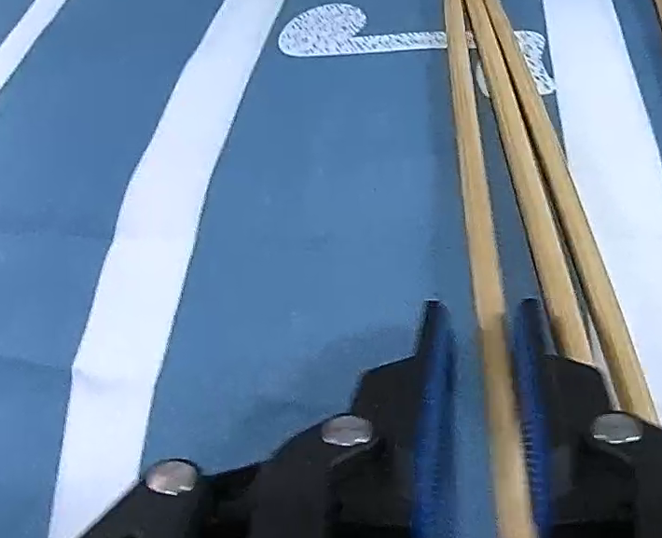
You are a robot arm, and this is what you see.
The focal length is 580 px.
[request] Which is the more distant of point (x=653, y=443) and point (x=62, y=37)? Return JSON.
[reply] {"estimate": "point (x=62, y=37)"}
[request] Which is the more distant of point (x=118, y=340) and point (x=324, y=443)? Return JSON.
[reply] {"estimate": "point (x=118, y=340)"}
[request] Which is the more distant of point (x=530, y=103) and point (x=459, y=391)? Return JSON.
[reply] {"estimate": "point (x=530, y=103)"}
